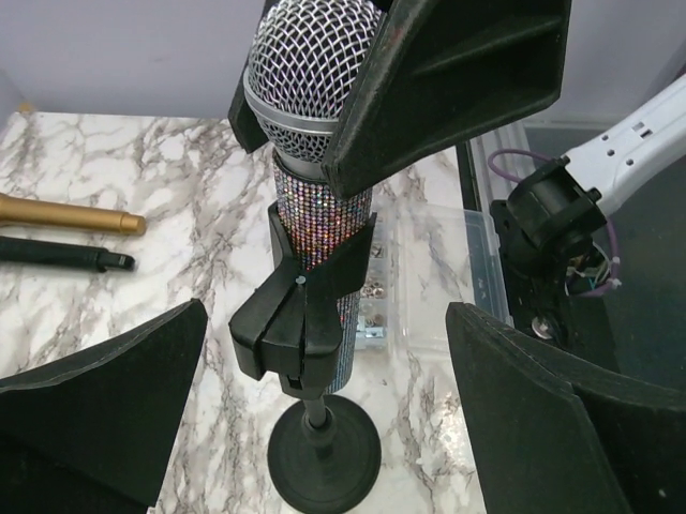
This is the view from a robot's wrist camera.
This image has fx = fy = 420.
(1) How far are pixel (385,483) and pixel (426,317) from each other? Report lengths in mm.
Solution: 182 millimeters
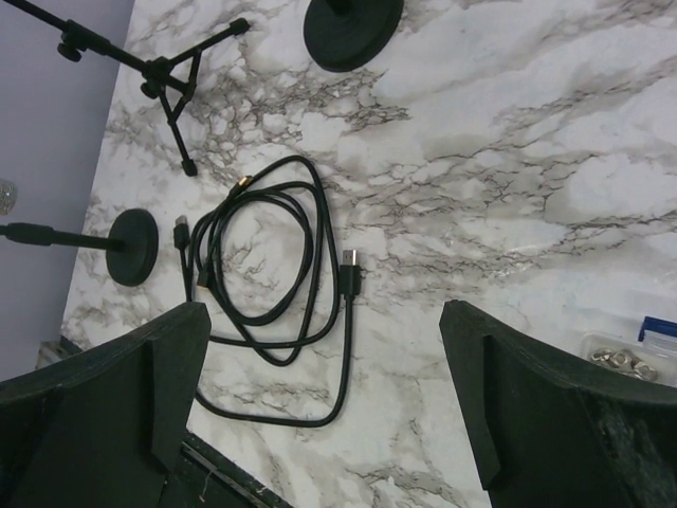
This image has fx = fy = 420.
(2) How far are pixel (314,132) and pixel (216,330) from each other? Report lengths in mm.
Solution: 245 millimeters
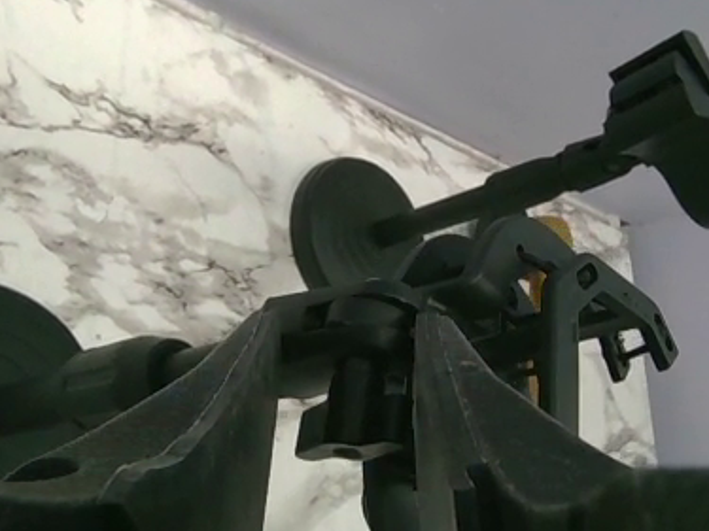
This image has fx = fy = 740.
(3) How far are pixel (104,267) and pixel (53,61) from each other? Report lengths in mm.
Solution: 102 millimeters
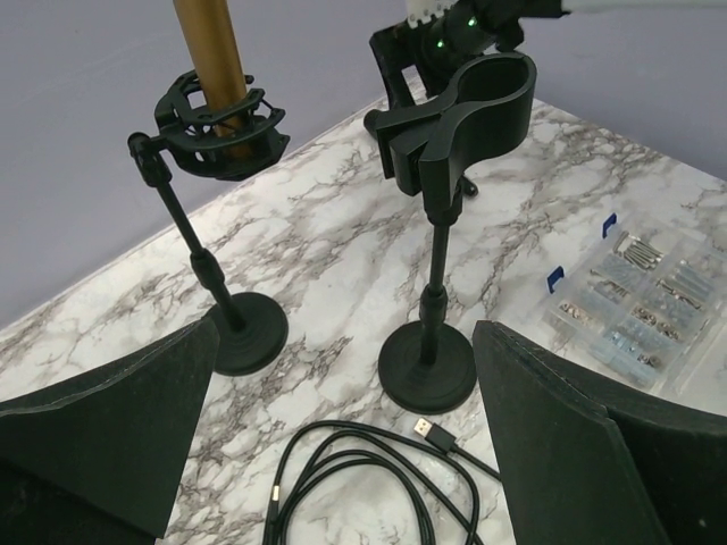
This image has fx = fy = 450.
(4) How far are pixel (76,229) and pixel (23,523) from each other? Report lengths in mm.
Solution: 615 millimeters
